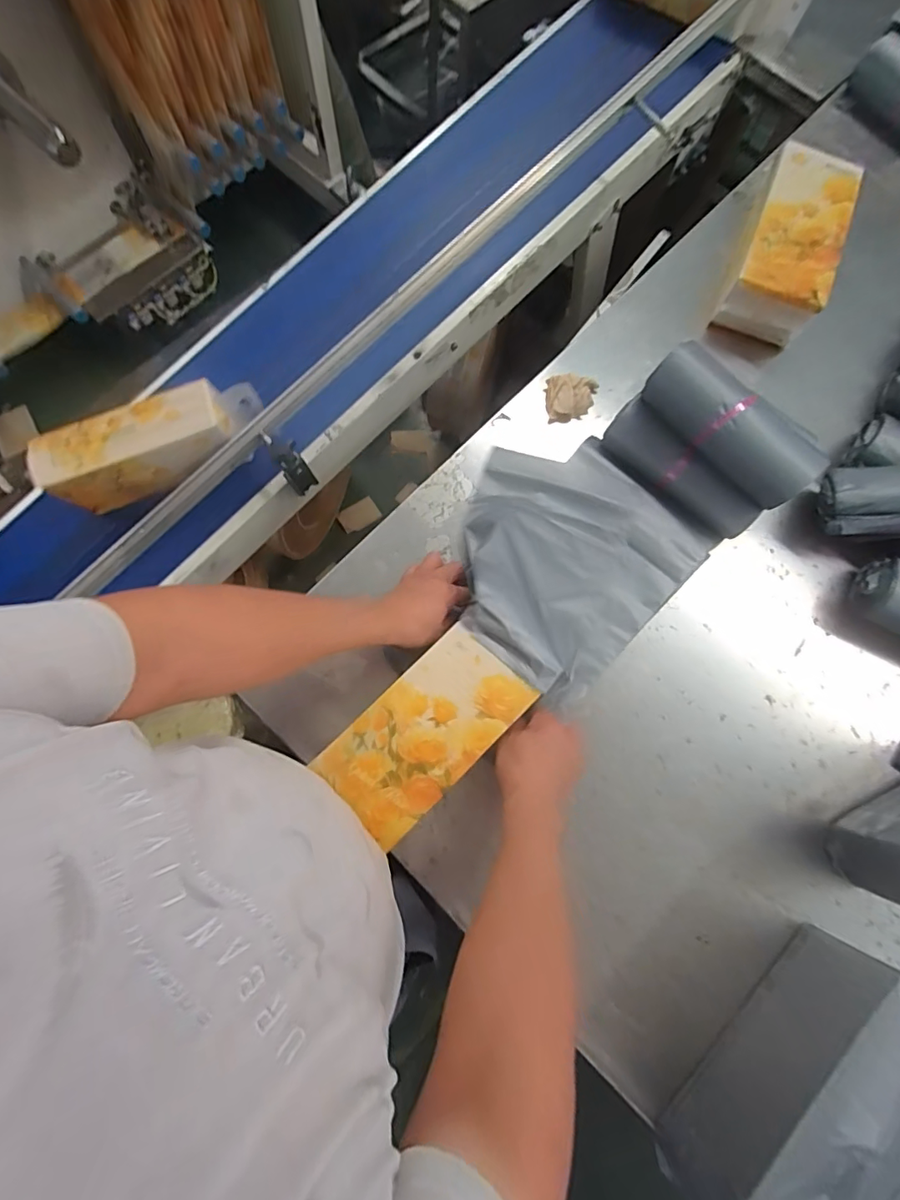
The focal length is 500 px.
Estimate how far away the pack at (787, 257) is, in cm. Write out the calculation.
Opposite edges: (832, 155), (757, 340)
True size ≈ 32.2 cm
Apparent size = √((832 − 757)² + (340 − 155)²) = 200 px
Depth = focal length × true size / apparent size = 500 × 32.2 / 200 = 80.5 cm
